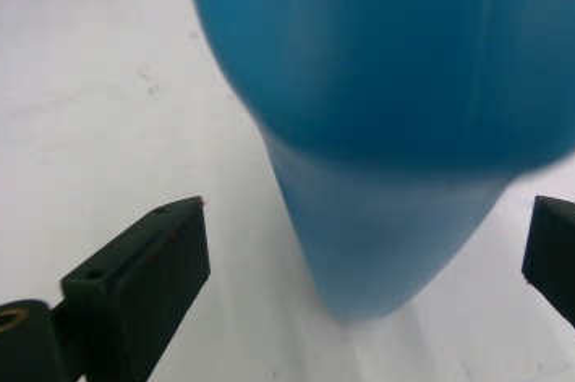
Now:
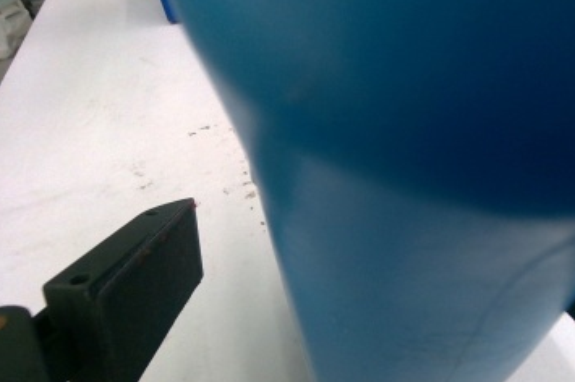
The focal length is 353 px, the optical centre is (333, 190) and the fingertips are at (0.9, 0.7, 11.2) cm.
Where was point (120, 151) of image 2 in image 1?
[123, 51]
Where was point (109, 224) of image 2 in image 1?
[123, 126]
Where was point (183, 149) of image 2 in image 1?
[186, 53]
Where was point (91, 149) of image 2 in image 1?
[94, 48]
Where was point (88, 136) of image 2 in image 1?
[88, 33]
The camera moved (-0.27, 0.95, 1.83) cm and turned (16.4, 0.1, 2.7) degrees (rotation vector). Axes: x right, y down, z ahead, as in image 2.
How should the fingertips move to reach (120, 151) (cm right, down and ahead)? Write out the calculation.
Same point in image 1: (123, 51)
Lens distortion: small, but the point shifts too little to triangulate reliably
Depth by eye ~ 24.1 cm
Right of the camera = (x - centre x) * depth / focal length = (120 - 333) * 24.1 / 353 = -14.5 cm
Down from the camera = (y - centre y) * depth / focal length = (151 - 190) * 24.1 / 353 = -2.7 cm
Offset = (right, down, depth) - fingertips = (-14.5, -2.7, 24.1) - (0.9, 0.7, 11.2) = (-15.4, -3.4, 12.9) cm
Between the fingers? no
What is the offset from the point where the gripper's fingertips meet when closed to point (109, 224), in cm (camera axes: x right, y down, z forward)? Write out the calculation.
Same point in image 1: (123, 126)
Lens distortion: small
Without the rotation = (123, 126) rotated by (-16.4, -0.1, -2.7) degrees = (123, 238)
Shift in x = 123 - 109 = 14 px
Pixels from centre = 123 - 333 = -210 px
Depth = (focal length * move right - pixels from centre * move ahead) / shift = (353 * (-0.27) - (-210) * 1.83) / 14 = (-95.31 - (-384.3)) / 14 = 288.99 / 14 = 20.6 cm
Right of the camera = (x - centre x) * depth / focal length = (109 - 333) * 20.6 / 353 = -13.1 cm
Down from the camera = (y - centre y) * depth / focal length = (224 - 190) * 20.6 / 353 = 2.0 cm
Offset = (right, down, depth) - fingertips = (-13.1, 2.0, 20.6) - (0.9, 0.7, 11.2) = (-14.0, 1.3, 9.4) cm
Between the fingers? no
